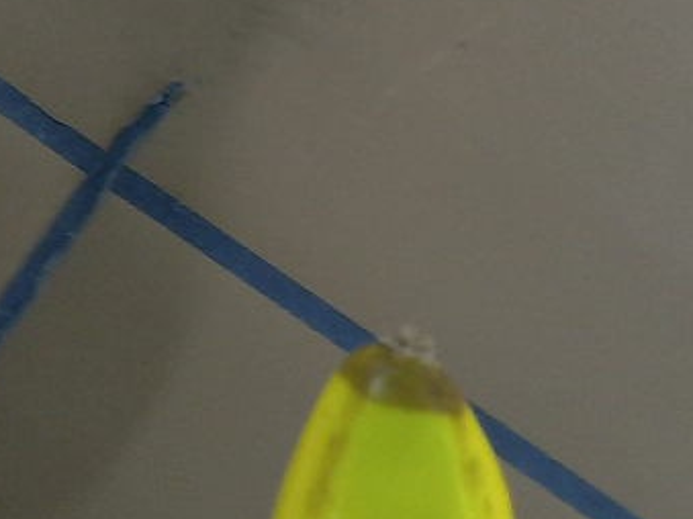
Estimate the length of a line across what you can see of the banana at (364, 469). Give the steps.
Real size ≈ 2.4 cm
Edges: (289, 469), (499, 469)
Apparent size = 499 - 289 = 210 px
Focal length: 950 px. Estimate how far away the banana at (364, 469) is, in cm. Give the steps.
Depth = focal length × real size / apparent size = 950 × 2.4 / 210 = 10.9 cm
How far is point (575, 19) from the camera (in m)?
0.352
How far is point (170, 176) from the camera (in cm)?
32.5
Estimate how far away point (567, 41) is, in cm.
35.0
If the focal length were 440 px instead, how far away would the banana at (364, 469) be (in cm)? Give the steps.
Depth = focal length × real size / apparent size = 440 × 2.4 / 210 = 5.0 cm
